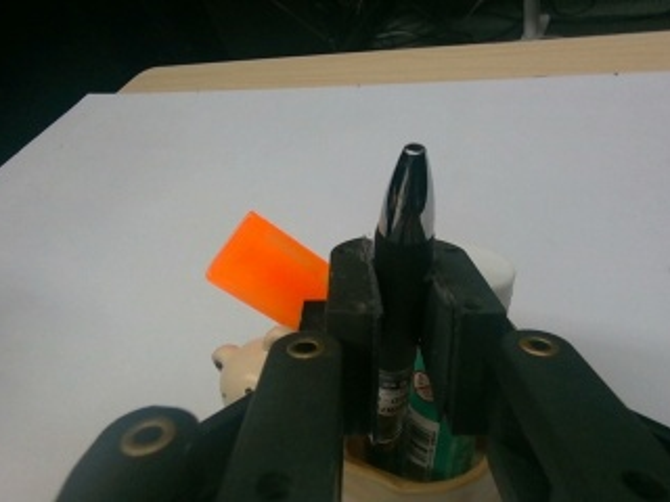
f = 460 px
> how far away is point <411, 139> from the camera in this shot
Maybe 32 centimeters.
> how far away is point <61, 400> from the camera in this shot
Maybe 27 centimeters.
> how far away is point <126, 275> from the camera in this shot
Maybe 33 centimeters.
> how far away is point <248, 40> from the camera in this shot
Maybe 142 centimeters.
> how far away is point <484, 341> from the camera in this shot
Maybe 8 centimeters.
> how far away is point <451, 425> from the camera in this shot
Maybe 8 centimeters.
